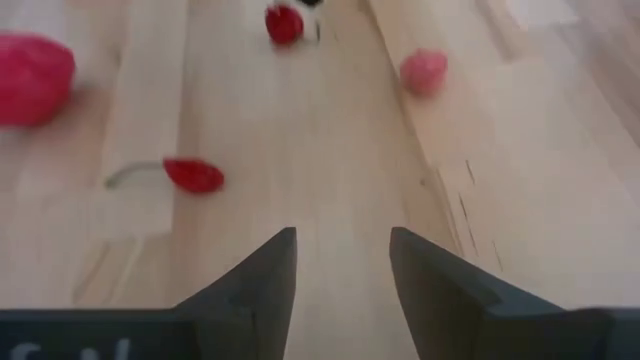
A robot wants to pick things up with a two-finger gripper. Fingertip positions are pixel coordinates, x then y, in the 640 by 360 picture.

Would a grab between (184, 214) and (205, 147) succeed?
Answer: Yes

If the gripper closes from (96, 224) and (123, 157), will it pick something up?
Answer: No

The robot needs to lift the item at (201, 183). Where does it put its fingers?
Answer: [[186, 211], [204, 149]]

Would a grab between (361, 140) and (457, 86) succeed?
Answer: No

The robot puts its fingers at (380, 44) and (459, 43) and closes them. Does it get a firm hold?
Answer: No

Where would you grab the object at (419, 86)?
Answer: [[383, 67], [462, 84]]

